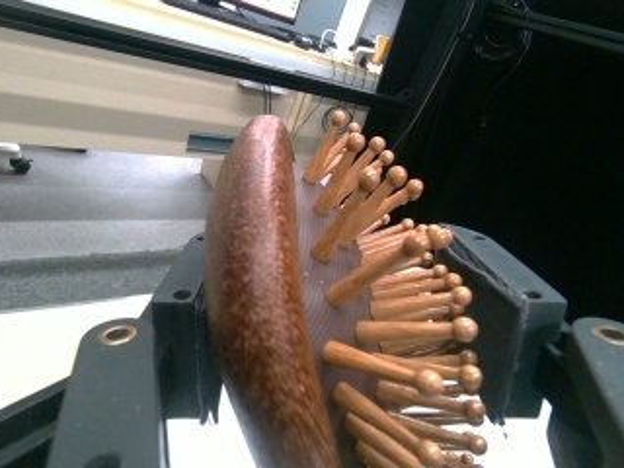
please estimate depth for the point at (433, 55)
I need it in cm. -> roughly 125.4cm
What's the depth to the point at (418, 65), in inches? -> roughly 50.1in
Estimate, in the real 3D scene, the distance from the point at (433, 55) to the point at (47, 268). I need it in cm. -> roughly 127.6cm
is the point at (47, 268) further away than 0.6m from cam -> yes
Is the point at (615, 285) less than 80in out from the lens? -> yes
